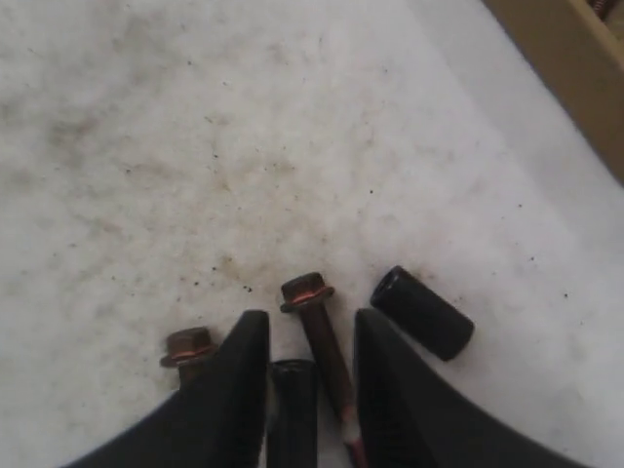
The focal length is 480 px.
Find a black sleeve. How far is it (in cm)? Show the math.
Location: (292, 395)
Endpoints: (272, 413), (317, 413)
Apparent size = 317 − 272 = 45 px
Actual size ≈ 1.5 cm
Depth = focal length × actual size ÷ apparent size = 480 × 1.5 ÷ 45 = 16.0 cm
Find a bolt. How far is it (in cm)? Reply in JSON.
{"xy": [317, 327], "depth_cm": 16.8}
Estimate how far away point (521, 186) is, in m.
0.191
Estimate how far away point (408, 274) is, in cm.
17.2
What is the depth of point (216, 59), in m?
0.192
